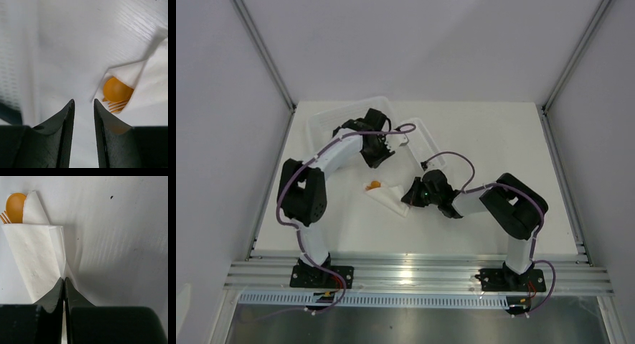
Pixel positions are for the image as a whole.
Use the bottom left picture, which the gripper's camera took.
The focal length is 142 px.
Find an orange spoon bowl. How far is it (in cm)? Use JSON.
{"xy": [15, 206], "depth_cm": 18.8}
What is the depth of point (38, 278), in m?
0.18
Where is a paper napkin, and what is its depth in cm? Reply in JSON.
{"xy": [35, 258], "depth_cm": 17.8}
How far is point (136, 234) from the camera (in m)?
0.10
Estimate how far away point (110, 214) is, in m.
0.12
